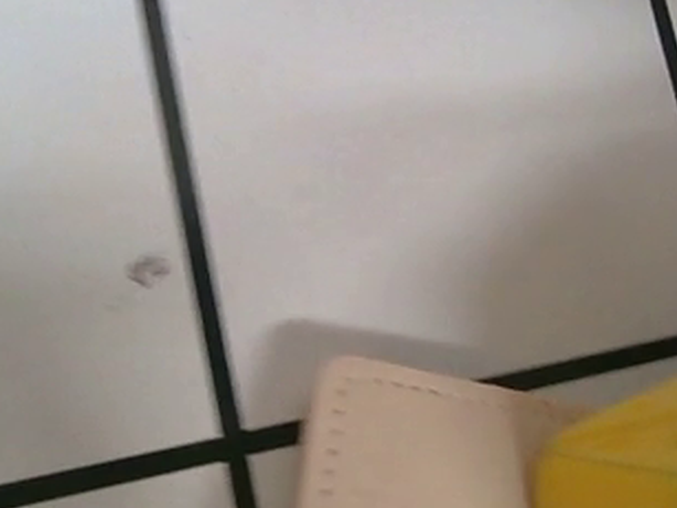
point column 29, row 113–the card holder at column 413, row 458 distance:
3 in
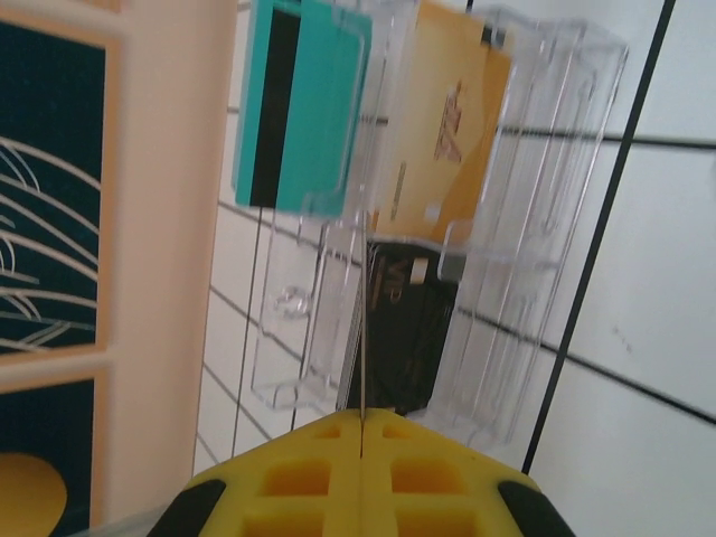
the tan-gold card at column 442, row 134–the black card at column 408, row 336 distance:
4 in
